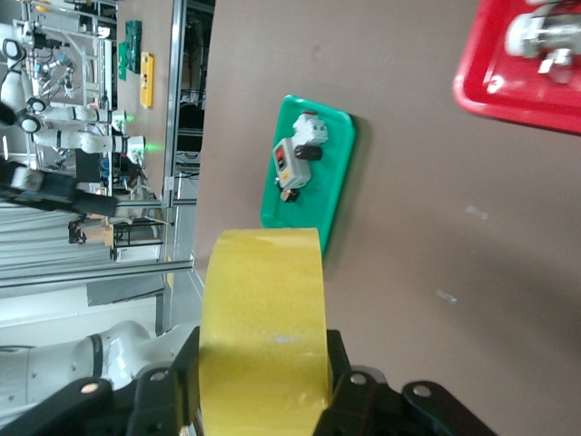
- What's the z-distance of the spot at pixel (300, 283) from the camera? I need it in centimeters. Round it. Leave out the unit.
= 14
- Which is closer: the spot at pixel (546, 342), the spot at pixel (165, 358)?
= spot at pixel (546, 342)
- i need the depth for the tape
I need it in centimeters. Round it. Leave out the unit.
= 13
